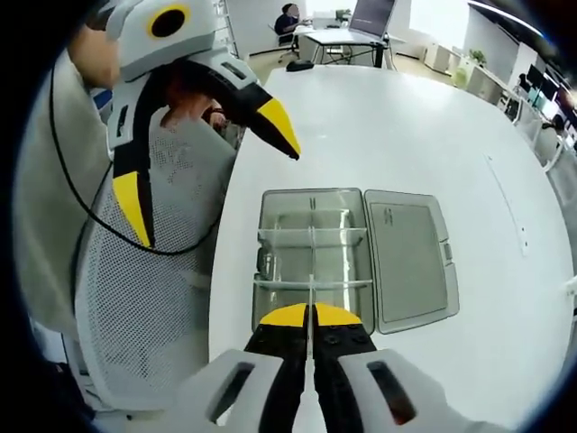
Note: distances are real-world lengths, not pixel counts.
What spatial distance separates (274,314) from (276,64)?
3634 mm

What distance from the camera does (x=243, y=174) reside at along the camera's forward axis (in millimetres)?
302

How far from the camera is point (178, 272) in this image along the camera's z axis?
0.711 ft

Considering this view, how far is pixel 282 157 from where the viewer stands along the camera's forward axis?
313 millimetres

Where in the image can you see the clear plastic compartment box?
[311, 262]

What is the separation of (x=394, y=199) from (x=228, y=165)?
284mm

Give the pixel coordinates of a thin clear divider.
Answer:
(311,294)

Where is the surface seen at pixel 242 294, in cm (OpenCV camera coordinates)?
(-7.5, 9.3, 21.6)

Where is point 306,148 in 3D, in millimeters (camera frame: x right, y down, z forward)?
(8, -125, 318)

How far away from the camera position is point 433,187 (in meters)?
0.26

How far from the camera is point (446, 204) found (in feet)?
0.81

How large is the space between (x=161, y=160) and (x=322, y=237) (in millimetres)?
253

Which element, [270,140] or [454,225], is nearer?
[270,140]

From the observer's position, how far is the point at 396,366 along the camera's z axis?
0.05 metres

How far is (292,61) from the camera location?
0.50m

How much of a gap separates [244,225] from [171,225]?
111 mm

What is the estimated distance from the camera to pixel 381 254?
199 millimetres

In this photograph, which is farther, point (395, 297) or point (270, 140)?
point (395, 297)
